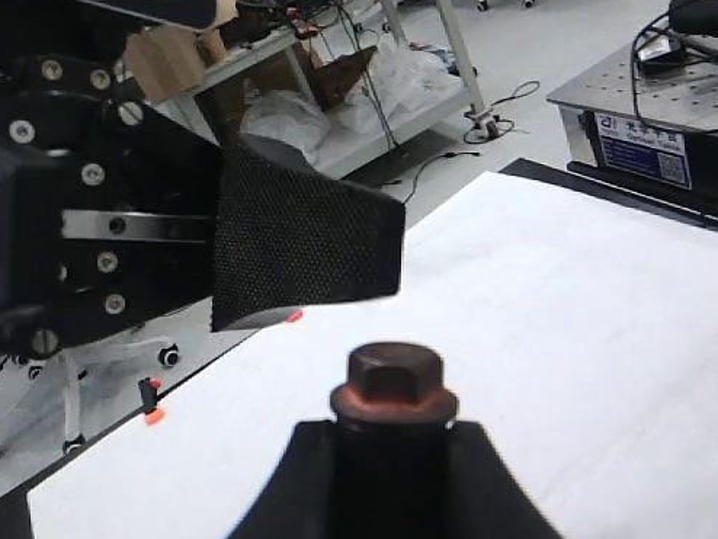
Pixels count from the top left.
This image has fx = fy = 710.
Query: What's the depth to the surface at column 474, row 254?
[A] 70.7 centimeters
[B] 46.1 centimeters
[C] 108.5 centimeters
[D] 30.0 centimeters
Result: A
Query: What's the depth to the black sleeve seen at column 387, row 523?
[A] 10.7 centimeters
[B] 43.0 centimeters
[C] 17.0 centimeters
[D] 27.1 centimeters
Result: A
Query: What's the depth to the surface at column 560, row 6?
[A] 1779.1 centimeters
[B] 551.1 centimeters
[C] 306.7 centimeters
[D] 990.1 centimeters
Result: C
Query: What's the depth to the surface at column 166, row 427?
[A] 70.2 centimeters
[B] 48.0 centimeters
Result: A
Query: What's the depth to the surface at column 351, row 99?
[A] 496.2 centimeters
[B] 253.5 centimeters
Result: B
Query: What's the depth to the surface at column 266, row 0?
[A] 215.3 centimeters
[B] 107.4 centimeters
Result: A
